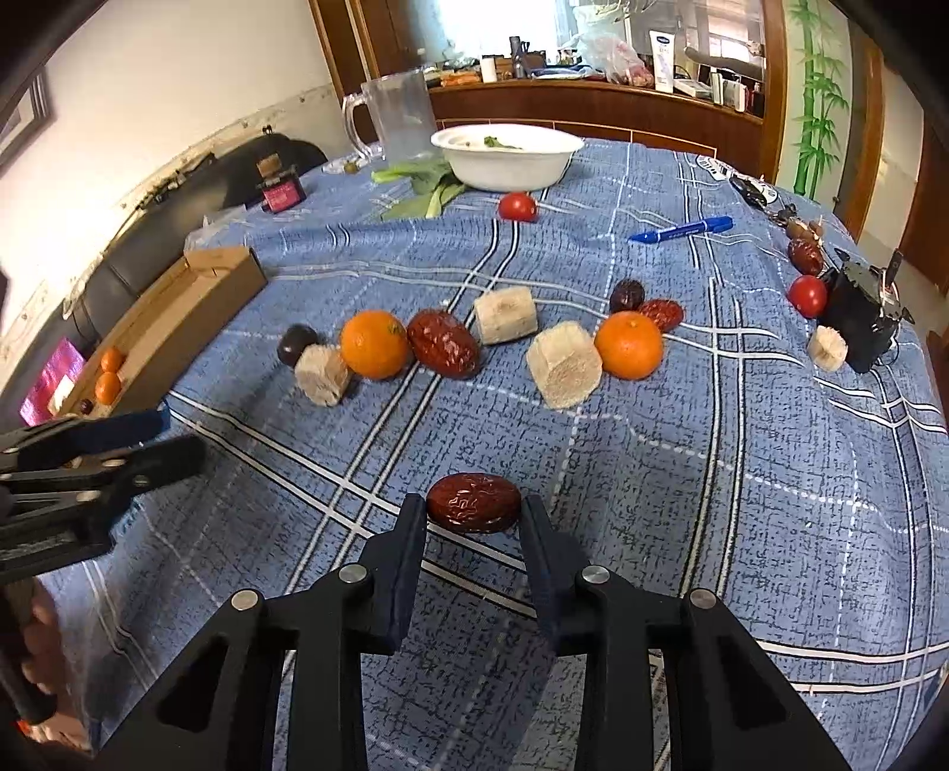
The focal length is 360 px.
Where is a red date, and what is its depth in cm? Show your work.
Pixel: (473, 502)
Edge pixels: (426, 503), (521, 503)
Span in the image = 521 − 426 = 95 px
Physical span ≈ 3.2 cm
Depth = focal length × physical span / span in the image = 360 × 3.2 / 95 = 12.1 cm
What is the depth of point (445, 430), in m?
0.164
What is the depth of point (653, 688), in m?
0.085
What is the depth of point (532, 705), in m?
0.090
